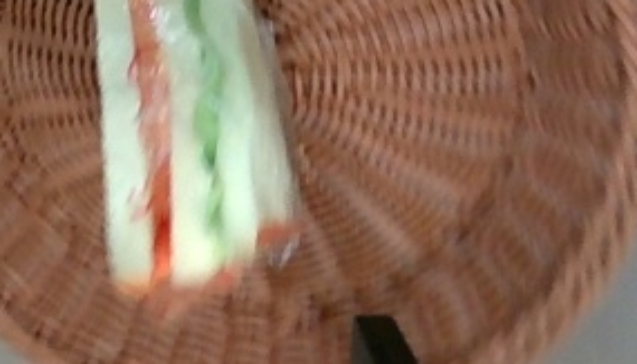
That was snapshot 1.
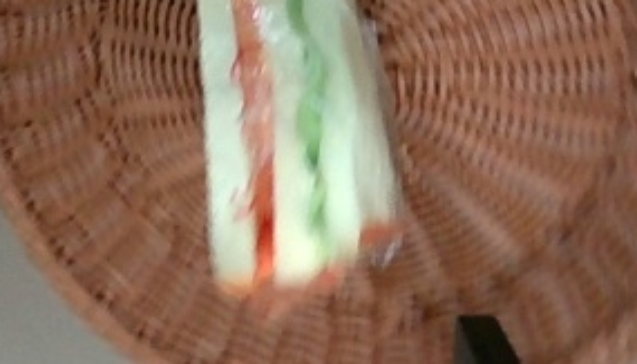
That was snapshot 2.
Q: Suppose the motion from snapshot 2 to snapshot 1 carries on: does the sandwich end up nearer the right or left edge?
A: Left.
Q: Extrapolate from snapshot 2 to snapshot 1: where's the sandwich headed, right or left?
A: Left.
